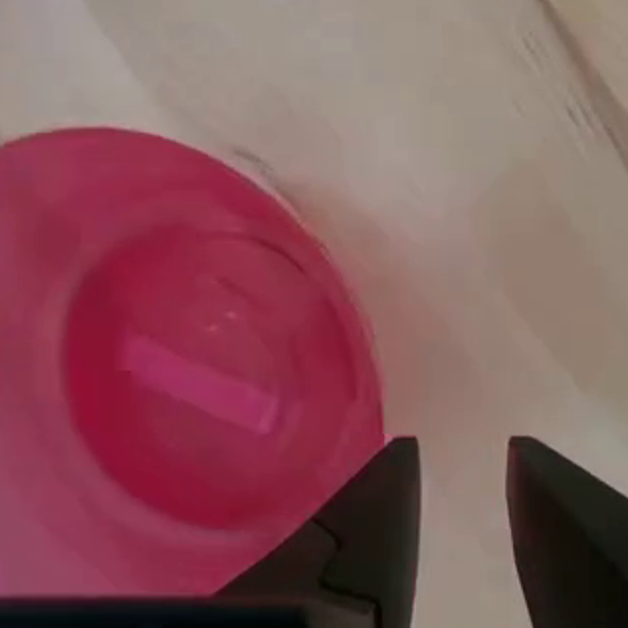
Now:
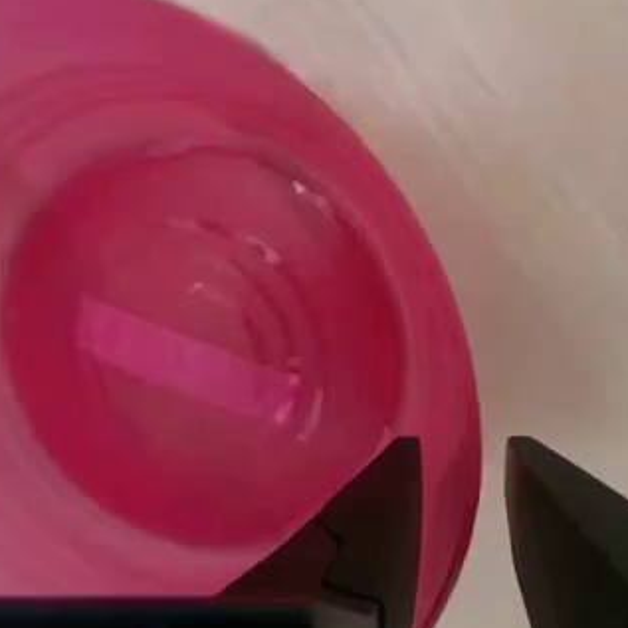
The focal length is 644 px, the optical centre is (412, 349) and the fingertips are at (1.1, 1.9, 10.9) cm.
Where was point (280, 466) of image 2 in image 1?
[266, 462]
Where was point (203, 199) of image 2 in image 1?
[213, 264]
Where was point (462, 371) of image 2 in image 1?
[375, 391]
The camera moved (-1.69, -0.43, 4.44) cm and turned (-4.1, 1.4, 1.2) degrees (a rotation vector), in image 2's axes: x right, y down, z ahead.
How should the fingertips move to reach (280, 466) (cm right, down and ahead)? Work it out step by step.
Same point in image 1: (266, 462)
Lens distortion: small
With the camera's turn undone = (266, 462) rotated by (4.1, -1.4, -1.2) degrees = (253, 419)
Disparity in y = 419 - 466 = -47 px
Pixels from centre = 419 - 349 = 70 px
Depth = (focal length * move down - pixels from centre * move ahead) / disparity = (644 * (-0.43) - 70 * 4.44) / (-47) = (-276.92 - 310.8) / (-47) = -587.72 / (-47) = 12.5 cm
Right of the camera = (x - centre x) * depth / focal length = (280 - 412) * 12.5 / 644 = -2.6 cm
Down from the camera = (y - centre y) * depth / focal length = (466 - 349) * 12.5 / 644 = 2.3 cm
From the fingertips = (right, down, depth) - fingertips = (-2.6, 2.3, 12.5) - (1.1, 1.9, 10.9) = (-3.7, 0.4, 1.6) cm
Between the fingers? maybe
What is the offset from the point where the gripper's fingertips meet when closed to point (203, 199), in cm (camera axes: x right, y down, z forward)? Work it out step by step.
Same point in image 1: (213, 264)
Lens distortion: small, but the point shifts too little to triangulate reliably
Depth ≈ 12.2 cm
Right of the camera = (x - centre x) * depth / focal length = (203 - 412) * 12.2 / 644 = -4.0 cm
Down from the camera = (y - centre y) * depth / focal length = (199 - 349) * 12.2 / 644 = -2.8 cm
From the fingertips = (right, down, depth) - fingertips = (-4.0, -2.8, 12.2) - (1.1, 1.9, 10.9) = (-5.1, -4.7, 1.3) cm
Between the fingers? no
